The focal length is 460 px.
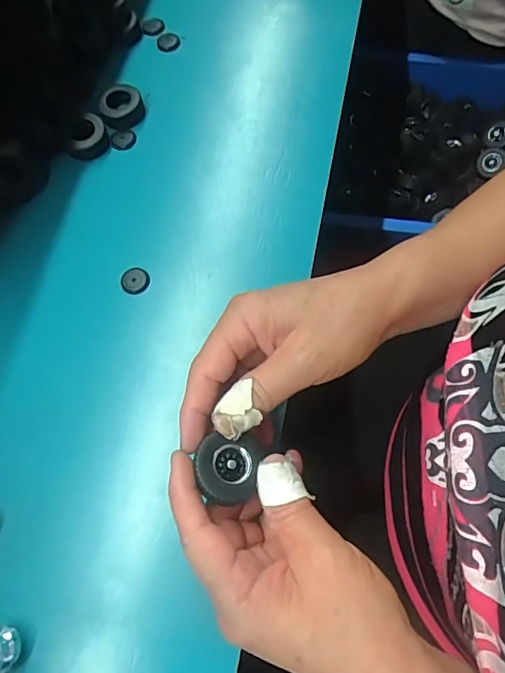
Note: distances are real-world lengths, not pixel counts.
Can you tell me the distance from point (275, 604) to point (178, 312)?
0.667 ft

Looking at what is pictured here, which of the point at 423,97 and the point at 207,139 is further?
the point at 423,97

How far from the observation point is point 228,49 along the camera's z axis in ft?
1.529

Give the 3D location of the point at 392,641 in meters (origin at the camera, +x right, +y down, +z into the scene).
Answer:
(0.059, 0.129, 0.196)

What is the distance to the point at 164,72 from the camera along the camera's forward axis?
45.1 cm

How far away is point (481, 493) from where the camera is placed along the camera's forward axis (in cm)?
22.2

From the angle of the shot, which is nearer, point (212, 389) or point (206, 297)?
point (212, 389)

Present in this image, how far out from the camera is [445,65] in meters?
0.682

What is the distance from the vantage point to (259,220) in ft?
1.188

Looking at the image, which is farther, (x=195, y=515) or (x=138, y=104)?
(x=138, y=104)

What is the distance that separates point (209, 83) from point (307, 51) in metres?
0.096

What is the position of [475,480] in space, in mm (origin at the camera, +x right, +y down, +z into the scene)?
(109, 70, 227)

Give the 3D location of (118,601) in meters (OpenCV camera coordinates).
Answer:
(-0.079, 0.156, 0.273)

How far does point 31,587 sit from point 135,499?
77 mm

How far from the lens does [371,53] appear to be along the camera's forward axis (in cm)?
70.7

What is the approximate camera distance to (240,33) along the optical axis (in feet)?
1.572

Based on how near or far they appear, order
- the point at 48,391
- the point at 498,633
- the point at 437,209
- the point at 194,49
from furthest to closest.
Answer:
the point at 437,209 > the point at 194,49 > the point at 48,391 > the point at 498,633

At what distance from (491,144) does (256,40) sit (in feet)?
1.128

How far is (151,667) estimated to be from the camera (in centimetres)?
25.9

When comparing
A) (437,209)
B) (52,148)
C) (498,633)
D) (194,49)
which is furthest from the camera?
(437,209)

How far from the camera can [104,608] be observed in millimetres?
272

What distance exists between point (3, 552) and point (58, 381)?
11.3 centimetres

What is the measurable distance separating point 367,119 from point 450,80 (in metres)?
0.126
